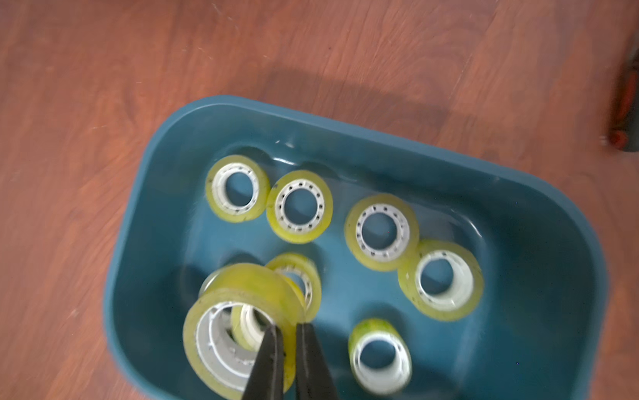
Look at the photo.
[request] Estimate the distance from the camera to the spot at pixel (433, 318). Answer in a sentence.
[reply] The estimated depth of the spot at pixel (433, 318) from the camera is 19.6 centimeters.
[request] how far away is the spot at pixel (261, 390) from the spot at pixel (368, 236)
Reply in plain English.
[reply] Straight-line distance, the spot at pixel (368, 236) to the spot at pixel (261, 390): 14.7 centimeters.
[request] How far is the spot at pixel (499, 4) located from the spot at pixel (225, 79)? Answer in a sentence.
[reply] The estimated distance from the spot at pixel (225, 79) to the spot at pixel (499, 4) is 22.1 centimeters.
